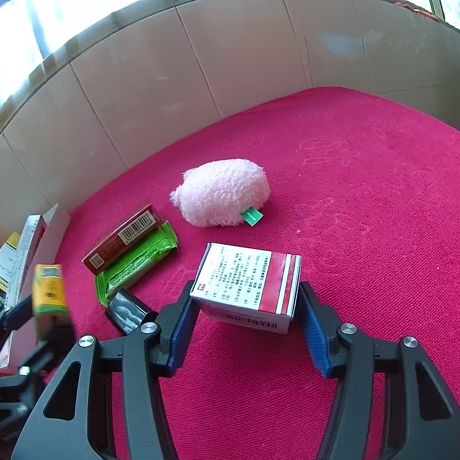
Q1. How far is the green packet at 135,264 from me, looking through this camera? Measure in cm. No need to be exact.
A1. 17

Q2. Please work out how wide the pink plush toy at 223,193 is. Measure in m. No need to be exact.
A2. 0.05

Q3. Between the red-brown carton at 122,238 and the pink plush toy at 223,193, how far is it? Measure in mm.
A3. 101

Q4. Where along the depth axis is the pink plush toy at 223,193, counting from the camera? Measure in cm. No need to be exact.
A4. 16

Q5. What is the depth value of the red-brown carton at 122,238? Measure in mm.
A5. 175

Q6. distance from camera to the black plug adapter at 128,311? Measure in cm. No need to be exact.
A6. 13

